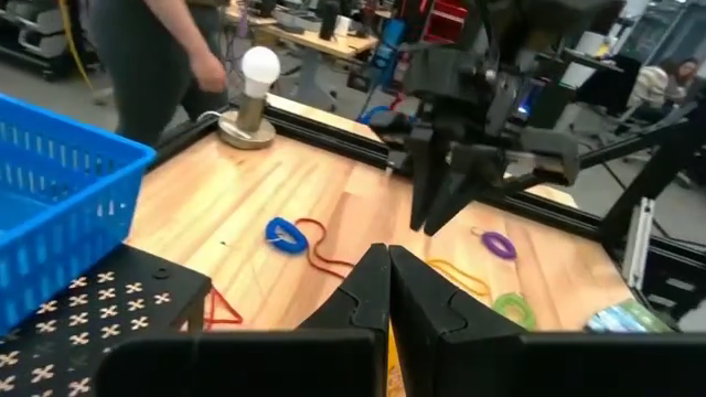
the point at (65, 344) distance from lens (cm): 15.1
estimated depth of the point at (499, 294) (cm): 46.0
measured depth of the point at (210, 360) (cm): 3.5
depth at the point at (428, 302) (cm): 6.9
camera range to the point at (185, 195) (cm): 45.9
the point at (591, 135) camera distance (cm): 389.6
